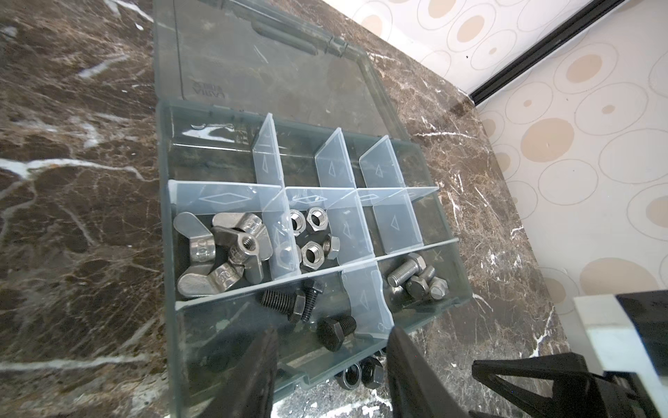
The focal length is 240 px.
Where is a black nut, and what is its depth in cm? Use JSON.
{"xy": [349, 376], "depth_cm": 20.9}
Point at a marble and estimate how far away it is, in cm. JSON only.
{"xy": [84, 347], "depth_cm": 13.8}
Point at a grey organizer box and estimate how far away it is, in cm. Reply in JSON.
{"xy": [249, 160], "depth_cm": 23.2}
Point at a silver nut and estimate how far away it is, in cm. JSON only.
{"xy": [311, 250], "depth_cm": 23.1}
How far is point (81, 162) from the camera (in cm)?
16.5
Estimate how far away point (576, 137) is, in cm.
55.5
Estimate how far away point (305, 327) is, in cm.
20.9
